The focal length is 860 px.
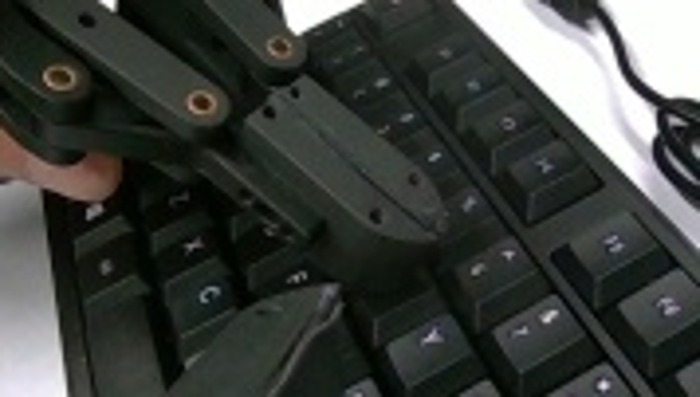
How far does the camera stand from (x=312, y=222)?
162 millimetres

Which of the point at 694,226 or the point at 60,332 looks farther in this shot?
the point at 60,332

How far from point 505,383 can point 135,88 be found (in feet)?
0.272

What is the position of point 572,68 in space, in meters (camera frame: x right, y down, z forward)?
(0.064, -0.037, 0.243)

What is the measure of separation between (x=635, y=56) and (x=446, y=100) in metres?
0.063

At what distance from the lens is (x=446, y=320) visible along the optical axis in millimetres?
165

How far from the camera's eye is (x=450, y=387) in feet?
0.513

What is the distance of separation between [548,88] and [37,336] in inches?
5.96

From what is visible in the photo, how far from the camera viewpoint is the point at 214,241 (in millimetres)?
211

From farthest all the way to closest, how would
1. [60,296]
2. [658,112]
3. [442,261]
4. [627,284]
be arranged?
[60,296] → [658,112] → [442,261] → [627,284]

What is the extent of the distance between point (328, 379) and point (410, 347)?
8.3 cm

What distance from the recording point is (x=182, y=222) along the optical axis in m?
0.221

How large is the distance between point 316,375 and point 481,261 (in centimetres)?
9.8

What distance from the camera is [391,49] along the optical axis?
245mm

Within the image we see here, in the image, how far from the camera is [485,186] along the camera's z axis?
192mm

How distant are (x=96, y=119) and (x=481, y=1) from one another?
0.158 meters

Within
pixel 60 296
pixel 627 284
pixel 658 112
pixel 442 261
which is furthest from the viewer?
pixel 60 296

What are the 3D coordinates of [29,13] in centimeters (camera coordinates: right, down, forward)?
(-5.3, -3.1, 16.0)

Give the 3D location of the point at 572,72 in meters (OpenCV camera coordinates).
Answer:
(0.064, -0.036, 0.241)

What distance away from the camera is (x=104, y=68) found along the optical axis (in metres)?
0.159

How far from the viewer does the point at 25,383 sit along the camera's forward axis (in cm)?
22.5

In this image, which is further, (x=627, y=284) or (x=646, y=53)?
(x=646, y=53)

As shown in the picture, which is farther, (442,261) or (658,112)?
(658,112)
